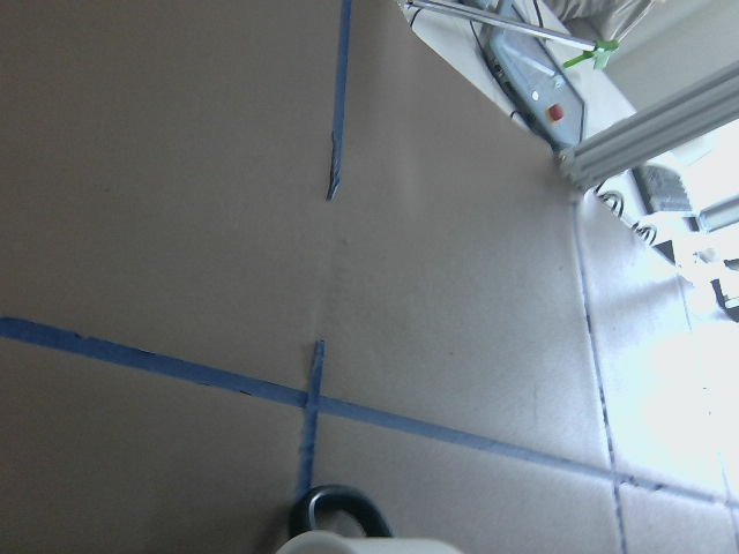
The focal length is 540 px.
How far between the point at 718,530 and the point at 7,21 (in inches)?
36.00

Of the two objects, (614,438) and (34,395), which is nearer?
(34,395)

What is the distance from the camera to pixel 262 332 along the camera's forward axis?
1.031ft

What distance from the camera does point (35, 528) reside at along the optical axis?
0.692ft

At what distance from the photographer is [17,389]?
22.2cm

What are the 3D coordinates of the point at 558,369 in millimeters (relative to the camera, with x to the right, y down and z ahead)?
(191, 92, 543)

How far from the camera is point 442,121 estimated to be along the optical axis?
0.540 m

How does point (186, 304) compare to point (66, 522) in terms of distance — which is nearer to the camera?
point (66, 522)

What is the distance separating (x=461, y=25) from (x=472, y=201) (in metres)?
0.474

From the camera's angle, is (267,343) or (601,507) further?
(601,507)

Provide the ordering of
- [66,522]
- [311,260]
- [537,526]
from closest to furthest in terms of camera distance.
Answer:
[66,522]
[311,260]
[537,526]

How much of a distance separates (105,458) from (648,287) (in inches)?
31.18

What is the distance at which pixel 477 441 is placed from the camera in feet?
1.375

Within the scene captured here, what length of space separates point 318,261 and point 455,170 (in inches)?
8.85

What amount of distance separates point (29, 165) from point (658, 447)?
70.7 cm

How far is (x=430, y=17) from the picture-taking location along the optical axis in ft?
2.628

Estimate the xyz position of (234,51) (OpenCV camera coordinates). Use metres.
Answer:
(-0.093, -0.158, 0.370)

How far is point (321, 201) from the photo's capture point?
1.254 ft

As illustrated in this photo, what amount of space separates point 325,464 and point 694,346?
2.637ft

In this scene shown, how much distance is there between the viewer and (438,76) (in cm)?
56.1

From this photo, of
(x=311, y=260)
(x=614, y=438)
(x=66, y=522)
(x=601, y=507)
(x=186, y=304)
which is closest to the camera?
(x=66, y=522)

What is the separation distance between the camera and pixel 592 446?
54.5cm

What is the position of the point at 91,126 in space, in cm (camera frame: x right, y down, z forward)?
(-14.6, -8.0, 28.1)
